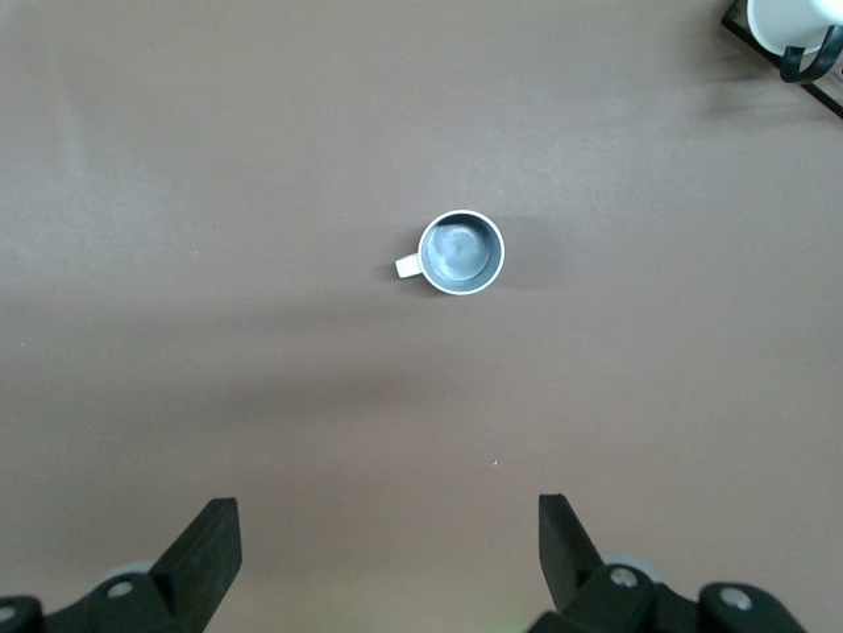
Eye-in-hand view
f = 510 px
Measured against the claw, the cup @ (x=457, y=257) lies right.
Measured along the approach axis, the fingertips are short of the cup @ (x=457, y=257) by 434 mm.
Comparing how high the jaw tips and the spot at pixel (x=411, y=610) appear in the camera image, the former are higher.
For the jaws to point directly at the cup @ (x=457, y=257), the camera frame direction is up.
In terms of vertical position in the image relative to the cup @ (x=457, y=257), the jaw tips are further down.
